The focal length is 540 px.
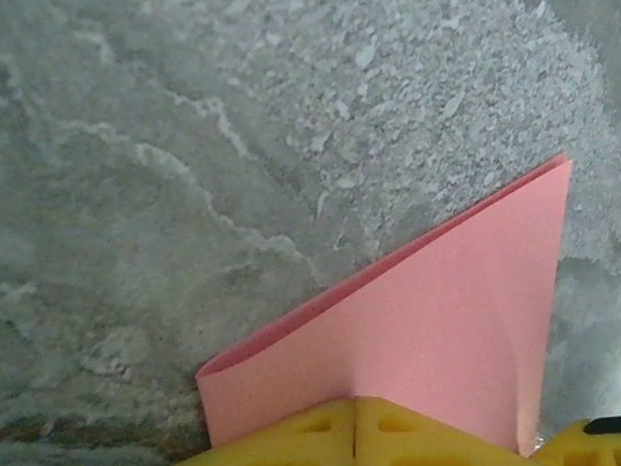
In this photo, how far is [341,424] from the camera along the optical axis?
7.9 cm

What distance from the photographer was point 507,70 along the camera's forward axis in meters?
0.10

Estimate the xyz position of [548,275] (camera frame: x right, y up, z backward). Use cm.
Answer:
(6.1, -1.1, -13.4)

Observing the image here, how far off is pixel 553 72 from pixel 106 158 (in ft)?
0.30

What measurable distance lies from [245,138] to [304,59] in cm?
1.3

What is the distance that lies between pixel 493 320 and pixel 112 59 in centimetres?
9.9

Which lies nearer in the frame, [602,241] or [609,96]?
[609,96]

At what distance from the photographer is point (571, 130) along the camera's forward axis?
0.393 feet

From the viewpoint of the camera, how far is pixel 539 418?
0.525ft

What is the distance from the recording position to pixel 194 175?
61mm

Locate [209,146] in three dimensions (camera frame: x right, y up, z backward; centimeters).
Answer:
(-1.1, 1.0, -6.1)

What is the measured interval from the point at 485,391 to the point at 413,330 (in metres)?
0.04

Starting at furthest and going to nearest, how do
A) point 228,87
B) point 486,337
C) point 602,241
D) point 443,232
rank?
point 602,241
point 486,337
point 443,232
point 228,87

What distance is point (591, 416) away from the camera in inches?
7.85

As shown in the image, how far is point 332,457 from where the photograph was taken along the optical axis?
2.75 inches

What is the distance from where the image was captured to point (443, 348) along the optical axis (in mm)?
108

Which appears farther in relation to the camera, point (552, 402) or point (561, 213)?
point (552, 402)

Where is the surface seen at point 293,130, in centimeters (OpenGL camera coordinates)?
(-0.2, 1.3, -6.8)

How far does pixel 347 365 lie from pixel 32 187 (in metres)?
0.06

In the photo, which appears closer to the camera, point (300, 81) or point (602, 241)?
point (300, 81)

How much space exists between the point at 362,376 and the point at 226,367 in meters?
0.03

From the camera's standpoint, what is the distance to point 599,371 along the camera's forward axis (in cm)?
18.9

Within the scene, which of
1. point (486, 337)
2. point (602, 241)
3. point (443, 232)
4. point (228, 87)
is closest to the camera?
point (228, 87)
